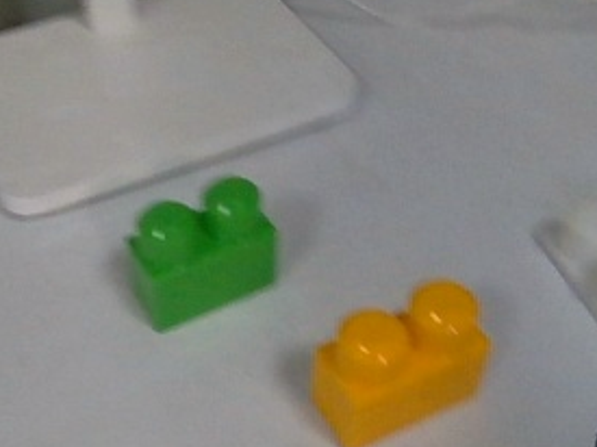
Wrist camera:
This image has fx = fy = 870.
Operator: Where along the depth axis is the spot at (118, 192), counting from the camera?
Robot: That's 493 millimetres.
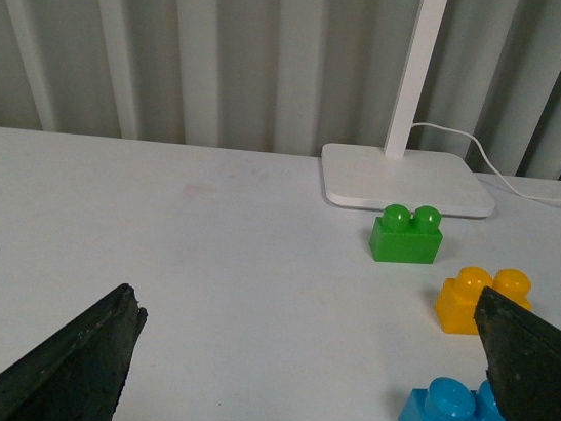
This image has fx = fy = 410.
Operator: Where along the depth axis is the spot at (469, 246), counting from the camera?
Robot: That's 494 millimetres.
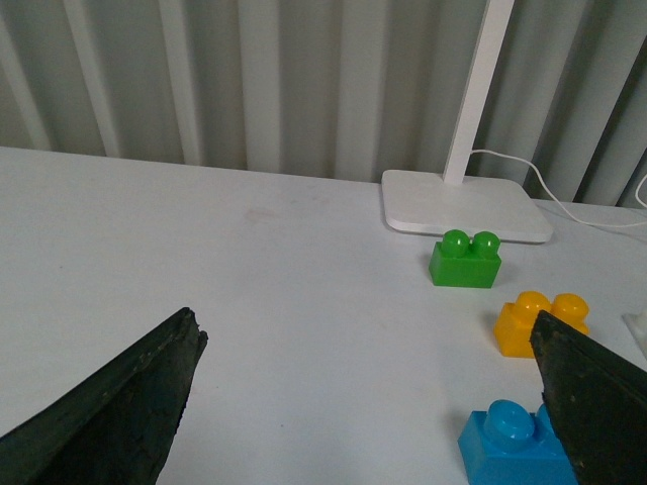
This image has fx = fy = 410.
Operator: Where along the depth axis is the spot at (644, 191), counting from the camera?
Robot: That's 658 millimetres.
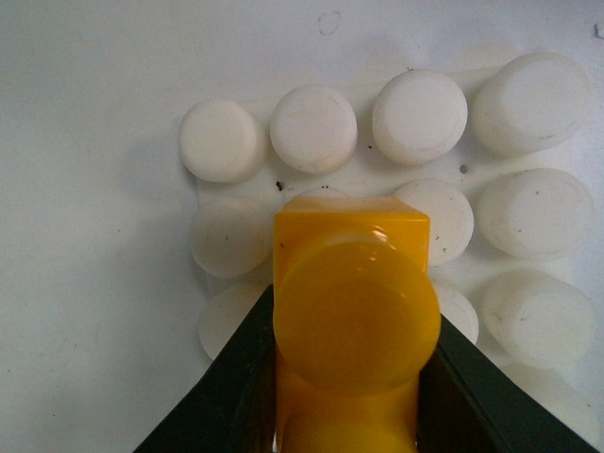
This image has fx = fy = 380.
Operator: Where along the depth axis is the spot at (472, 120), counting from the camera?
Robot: That's 120 millimetres.
